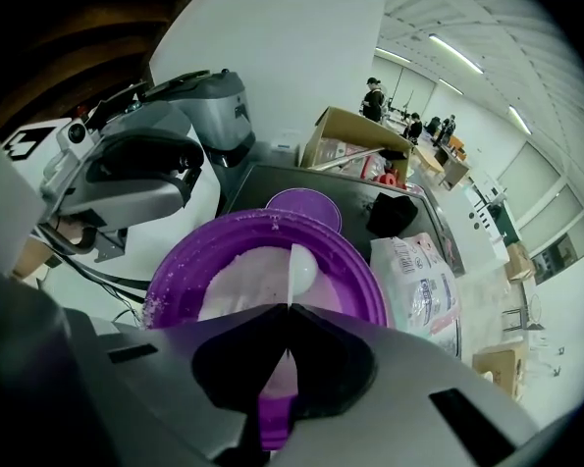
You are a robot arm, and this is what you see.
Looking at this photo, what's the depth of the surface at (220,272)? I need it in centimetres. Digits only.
15.0
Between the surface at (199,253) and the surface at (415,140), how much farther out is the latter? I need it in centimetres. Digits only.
274.9
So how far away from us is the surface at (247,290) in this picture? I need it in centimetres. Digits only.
14.4
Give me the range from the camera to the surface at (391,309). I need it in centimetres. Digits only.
16.6
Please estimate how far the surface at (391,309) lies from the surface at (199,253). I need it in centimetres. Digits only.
23.5
